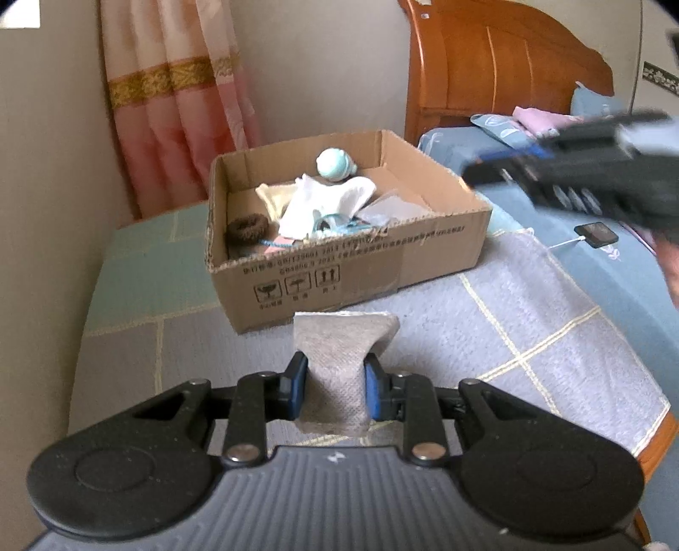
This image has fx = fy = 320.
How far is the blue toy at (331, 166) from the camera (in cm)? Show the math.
Real span ≈ 5.0 cm
Opposite edges: (317, 174), (350, 157)
Span in pixels = sqrt((350 - 317)^2 + (174 - 157)^2) = 37 px
Depth = focal length * real span / span in pixels = 320 * 5.0 / 37 = 43.2 cm
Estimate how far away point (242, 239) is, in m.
0.314
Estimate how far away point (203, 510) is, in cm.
4.1
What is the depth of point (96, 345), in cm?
25.3
